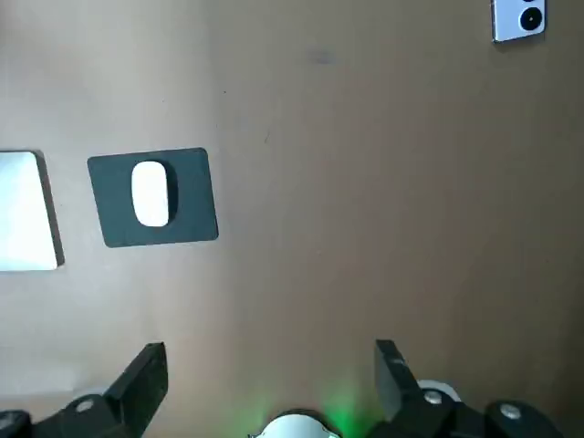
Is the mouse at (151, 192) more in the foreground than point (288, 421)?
yes
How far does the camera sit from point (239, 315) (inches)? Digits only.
26.5
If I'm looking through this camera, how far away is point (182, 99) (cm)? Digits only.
57.7
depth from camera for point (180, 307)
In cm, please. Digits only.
67.1
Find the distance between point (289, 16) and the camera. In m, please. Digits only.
0.546
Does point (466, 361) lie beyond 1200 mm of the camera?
no
